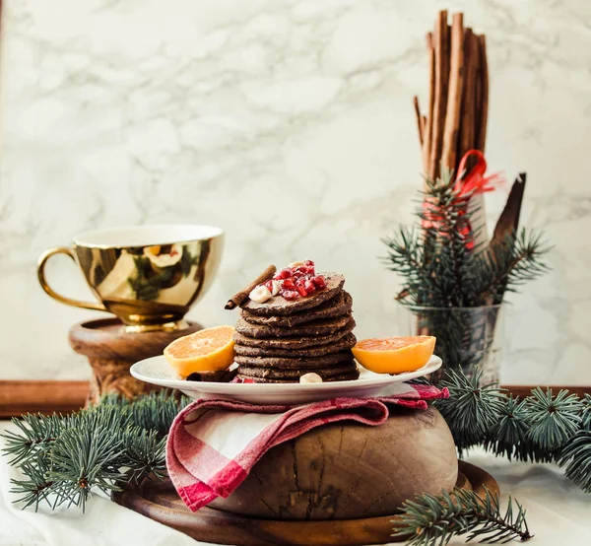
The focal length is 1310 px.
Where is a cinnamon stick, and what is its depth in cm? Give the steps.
Location: (440, 91)
Edge pixels: (434, 177), (444, 10)
Apparent span = sqrt((444 - 434)**2 + (177 - 10)**2) = 167 px
Physical span ~ 15.8 cm
Depth = focal length * physical span / apparent span = 1310 * 15.8 / 167 = 123.9 cm
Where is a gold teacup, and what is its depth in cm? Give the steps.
Location: (144, 271)
Edge pixels: (39, 279), (219, 263)
Apparent span = sqrt((219 - 39)**2 + (279 - 263)**2) = 181 px
Physical span ~ 16.6 cm
Depth = focal length * physical span / apparent span = 1310 * 16.6 / 181 = 120.1 cm
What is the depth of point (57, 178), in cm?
138.8
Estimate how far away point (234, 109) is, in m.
1.370
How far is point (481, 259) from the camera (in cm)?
117.1
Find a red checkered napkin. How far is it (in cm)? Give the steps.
Location: (255, 431)
Edge pixels: (166, 462), (446, 389)
Apparent span = sqrt((446 - 166)**2 + (462 - 389)**2) = 289 px
Physical span ~ 19.6 cm
Depth = focal length * physical span / apparent span = 1310 * 19.6 / 289 = 88.8 cm
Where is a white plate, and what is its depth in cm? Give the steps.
Location: (276, 390)
Edge pixels: (131, 373), (438, 367)
Apparent span = sqrt((438 - 131)**2 + (373 - 367)**2) = 307 px
Physical span ~ 21.0 cm
Depth = focal length * physical span / apparent span = 1310 * 21.0 / 307 = 89.6 cm
